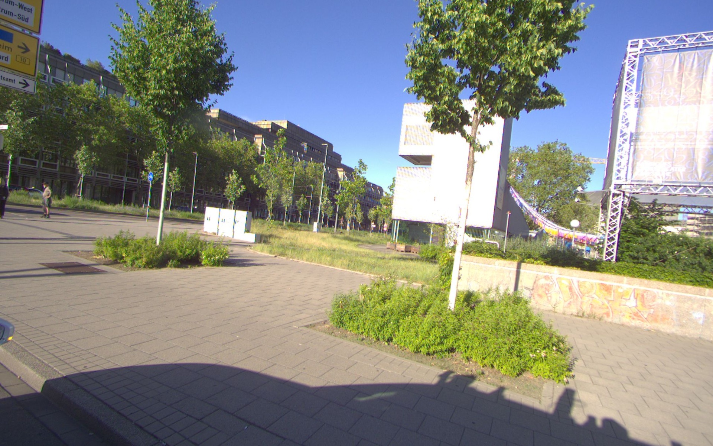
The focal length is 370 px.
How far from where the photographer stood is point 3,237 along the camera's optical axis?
9.99 m

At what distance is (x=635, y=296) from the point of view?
23.8 ft

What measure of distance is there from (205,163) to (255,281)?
70.5 m

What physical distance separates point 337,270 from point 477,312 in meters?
5.35

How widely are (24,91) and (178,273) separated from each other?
6.70m

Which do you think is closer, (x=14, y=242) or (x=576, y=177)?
(x=14, y=242)

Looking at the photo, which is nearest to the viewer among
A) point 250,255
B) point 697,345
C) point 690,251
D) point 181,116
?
point 697,345

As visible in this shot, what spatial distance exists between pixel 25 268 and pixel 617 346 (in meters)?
9.90

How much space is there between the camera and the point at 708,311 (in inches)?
264

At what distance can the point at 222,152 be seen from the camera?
72947 millimetres

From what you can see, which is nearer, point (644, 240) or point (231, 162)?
point (644, 240)

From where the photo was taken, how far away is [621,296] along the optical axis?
7.38m

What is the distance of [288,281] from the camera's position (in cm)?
782

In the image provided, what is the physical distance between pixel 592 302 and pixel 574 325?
3.84ft

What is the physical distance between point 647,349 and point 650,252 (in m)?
9.24

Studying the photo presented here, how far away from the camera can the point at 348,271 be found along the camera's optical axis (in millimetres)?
10517

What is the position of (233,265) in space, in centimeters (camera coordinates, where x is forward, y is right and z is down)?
(911, -309, 79)

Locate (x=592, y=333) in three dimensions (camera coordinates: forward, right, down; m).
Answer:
(6.35, 4.06, 1.67)

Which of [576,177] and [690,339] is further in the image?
[576,177]

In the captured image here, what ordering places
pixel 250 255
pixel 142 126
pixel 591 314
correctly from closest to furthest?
pixel 591 314 → pixel 250 255 → pixel 142 126

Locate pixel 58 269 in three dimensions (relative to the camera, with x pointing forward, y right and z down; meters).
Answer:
(6.63, -5.41, 0.63)

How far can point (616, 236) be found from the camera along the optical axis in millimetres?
14188

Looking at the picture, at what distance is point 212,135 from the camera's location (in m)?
9.36
